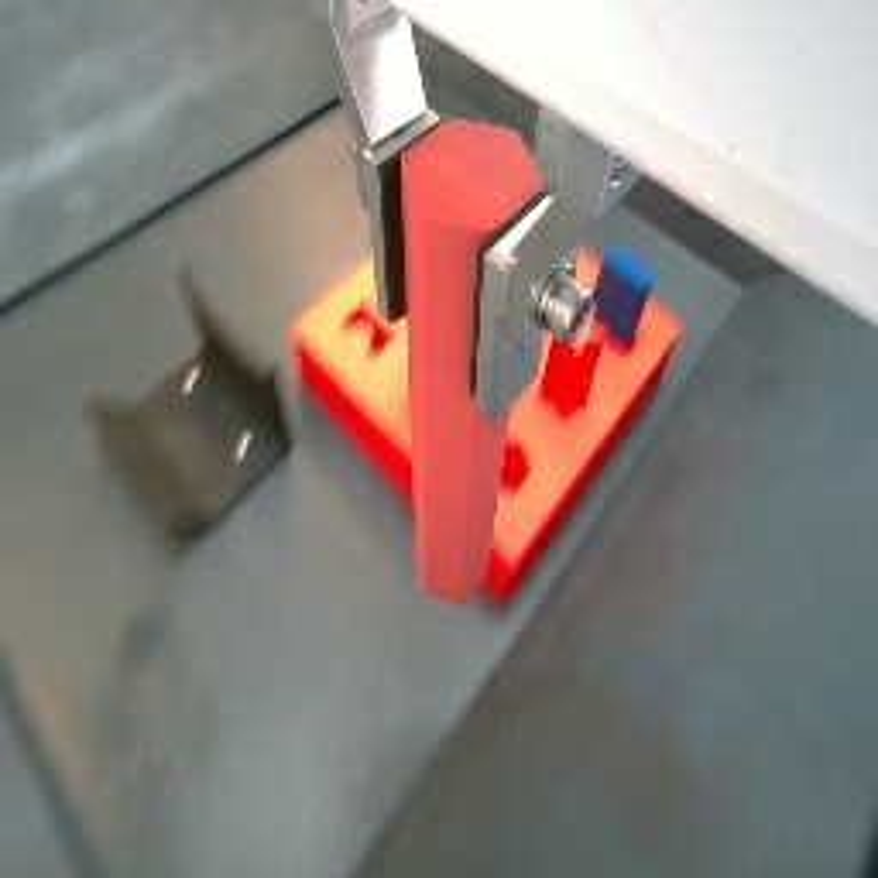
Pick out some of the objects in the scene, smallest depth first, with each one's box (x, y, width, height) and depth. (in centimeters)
1. red block with holes: [292, 264, 391, 340], 41.7 cm
2. black metal bracket: [86, 268, 206, 274], 43.2 cm

